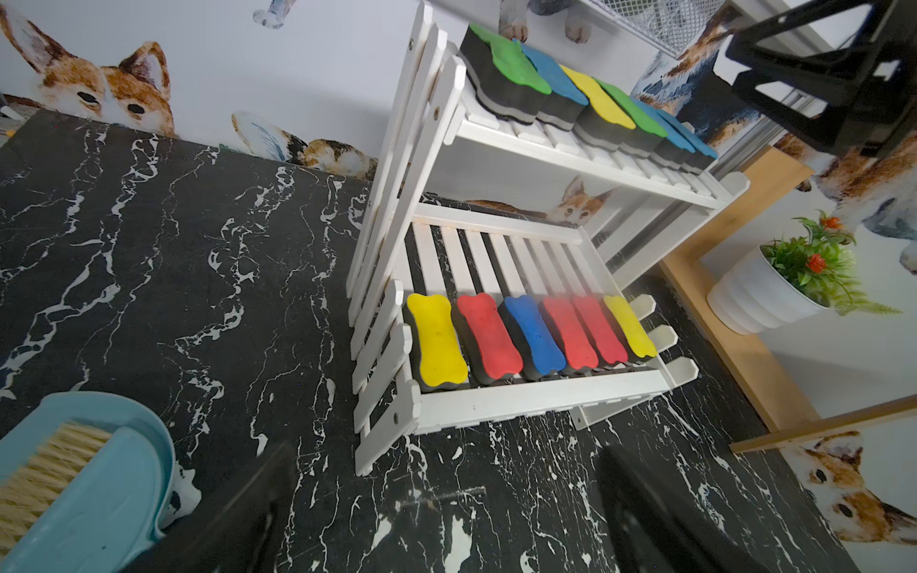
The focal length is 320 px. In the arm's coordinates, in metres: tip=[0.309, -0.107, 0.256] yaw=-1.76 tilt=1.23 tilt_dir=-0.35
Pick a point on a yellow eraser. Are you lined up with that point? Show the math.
Yellow eraser: at (641, 344)
Going straight down, the gripper lands at: (330, 539)
Gap right in the picture ≈ 0.255 m
Gap up in the picture ≈ 0.146 m
Picture right, in the arm's axes = (cos(yaw), sin(yaw)) = (cos(-1.76), sin(-1.76)) = (-0.188, -0.982)
Picture up, in the arm's axes = (-sin(yaw), cos(yaw)) = (0.982, -0.188)
Move = gap right × picture right + gap up × picture up = 0.255 × (-0.188, -0.982) + 0.146 × (0.982, -0.188) = (0.095, -0.278) m
New position = tip + move = (0.309, -0.107) + (0.095, -0.278) = (0.404, -0.385) m
Length of the move = √(0.095² + (-0.278)²) = 0.294 m
Lined up (within 0.02 m)? 0.294 ≥ 0.02, so no
